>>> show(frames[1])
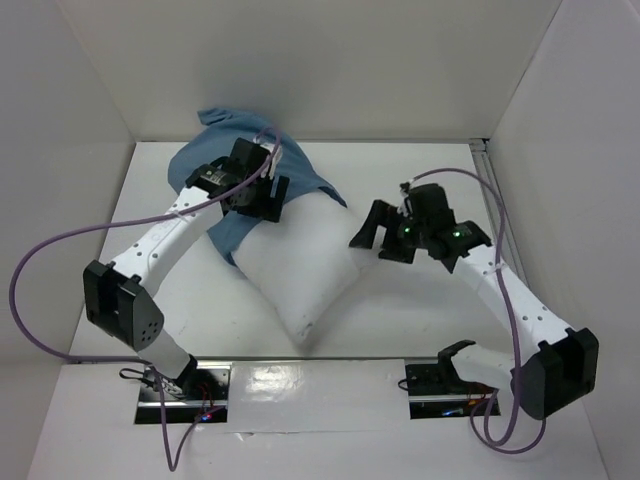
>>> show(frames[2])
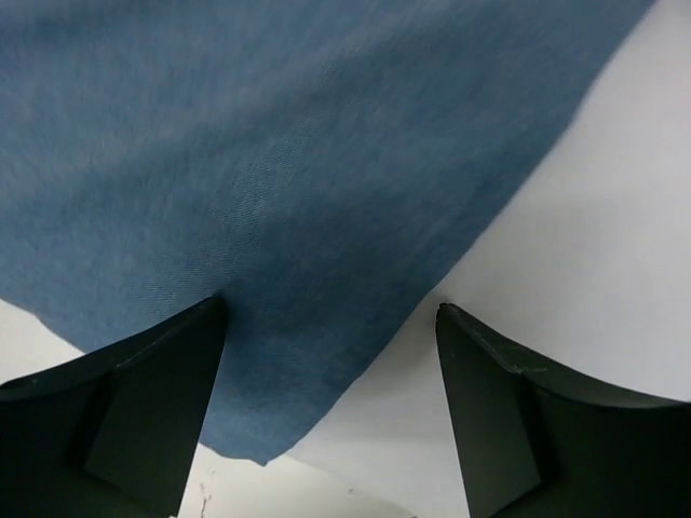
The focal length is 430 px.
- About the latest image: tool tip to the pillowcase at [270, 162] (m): 0.054
